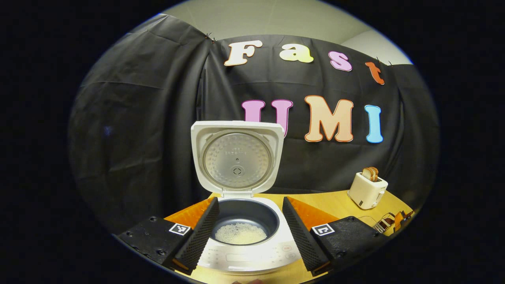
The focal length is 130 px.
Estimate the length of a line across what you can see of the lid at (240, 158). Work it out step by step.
True span ≈ 22.2 cm
Opposite edges: (193, 158), (279, 158)
Span in pixels = 279 − 193 = 86 px
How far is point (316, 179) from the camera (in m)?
0.674
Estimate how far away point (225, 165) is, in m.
0.322
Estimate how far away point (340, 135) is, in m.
0.593
